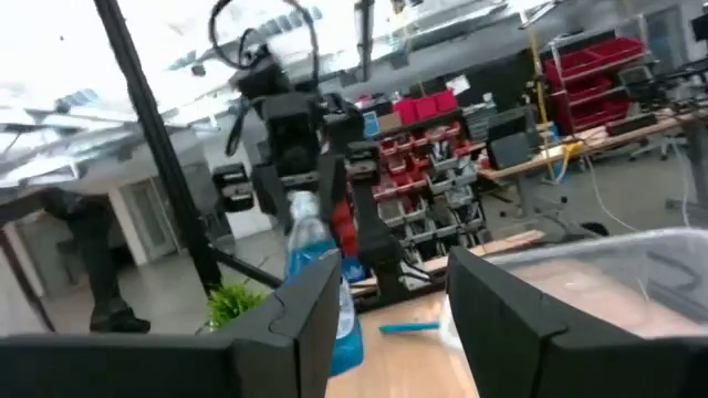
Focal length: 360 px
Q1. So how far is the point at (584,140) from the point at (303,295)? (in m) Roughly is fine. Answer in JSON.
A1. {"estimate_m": 2.63}

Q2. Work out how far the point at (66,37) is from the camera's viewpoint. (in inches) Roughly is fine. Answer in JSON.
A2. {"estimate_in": 131}

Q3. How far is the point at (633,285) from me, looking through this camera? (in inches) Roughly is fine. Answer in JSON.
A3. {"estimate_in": 15}

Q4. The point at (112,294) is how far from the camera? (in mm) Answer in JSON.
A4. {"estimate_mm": 764}

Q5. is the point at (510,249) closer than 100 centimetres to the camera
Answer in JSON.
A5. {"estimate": true}

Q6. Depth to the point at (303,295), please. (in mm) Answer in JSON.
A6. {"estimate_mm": 73}

